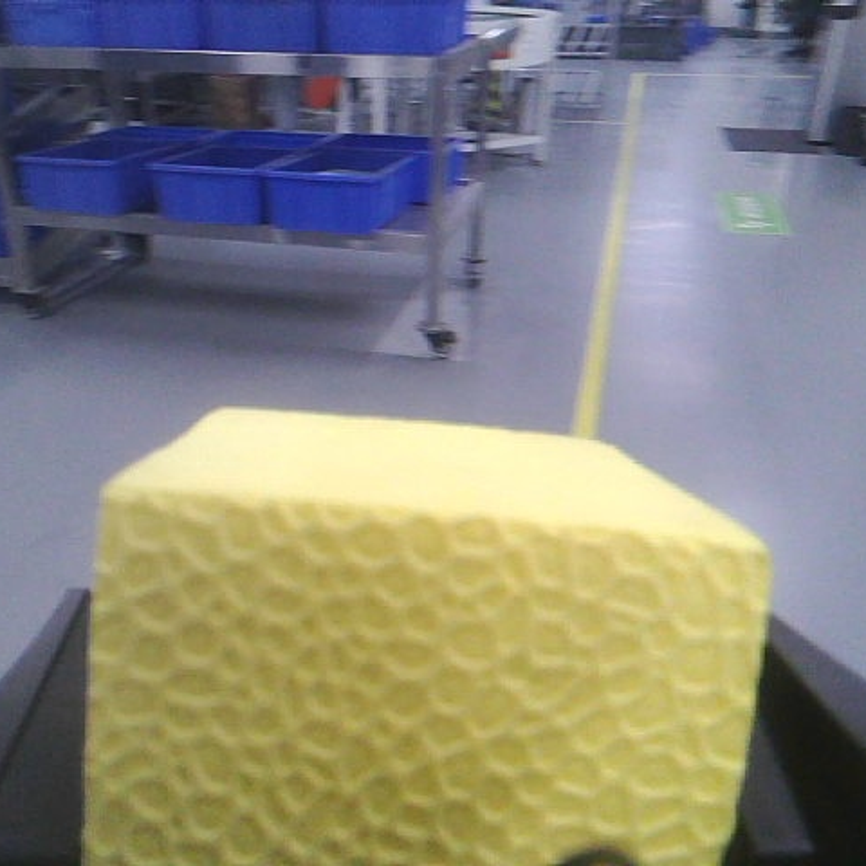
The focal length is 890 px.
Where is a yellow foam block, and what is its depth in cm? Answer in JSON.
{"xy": [392, 641], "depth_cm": 7.4}
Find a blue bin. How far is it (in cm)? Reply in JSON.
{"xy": [323, 190], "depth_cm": 244.2}
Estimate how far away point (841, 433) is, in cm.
220.3
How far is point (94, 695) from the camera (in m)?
0.077
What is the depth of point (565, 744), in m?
0.076
